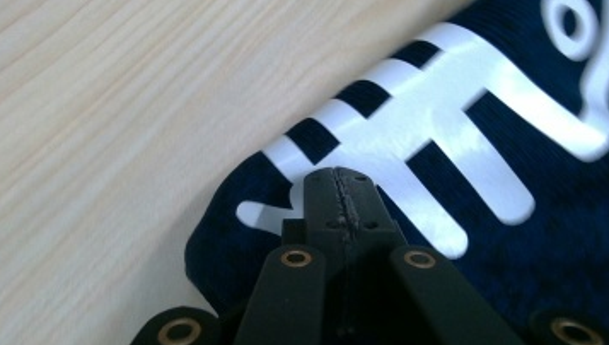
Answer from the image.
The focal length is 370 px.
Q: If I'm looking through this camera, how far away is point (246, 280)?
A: Approx. 3.9 inches.
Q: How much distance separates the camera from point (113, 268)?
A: Approx. 4.8 inches.
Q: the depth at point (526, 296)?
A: Approx. 4.6 inches.
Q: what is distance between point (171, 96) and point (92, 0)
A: Approx. 2.3 inches.
